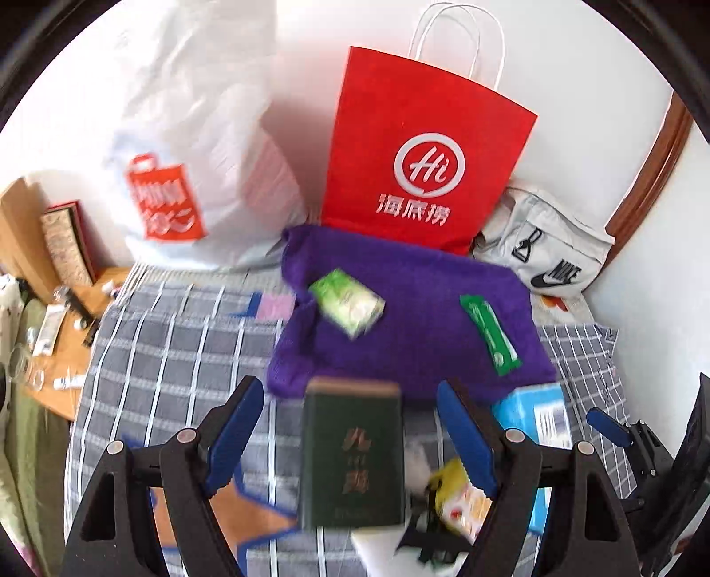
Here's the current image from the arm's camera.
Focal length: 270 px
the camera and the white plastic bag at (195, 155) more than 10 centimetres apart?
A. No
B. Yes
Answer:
B
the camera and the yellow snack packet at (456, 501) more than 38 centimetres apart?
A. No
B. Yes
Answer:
A
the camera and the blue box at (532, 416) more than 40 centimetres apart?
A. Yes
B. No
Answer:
B
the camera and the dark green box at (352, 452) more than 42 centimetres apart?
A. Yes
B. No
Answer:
B
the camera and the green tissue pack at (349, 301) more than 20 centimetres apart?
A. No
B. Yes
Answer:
B
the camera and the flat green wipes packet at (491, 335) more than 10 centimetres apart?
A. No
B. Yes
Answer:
B
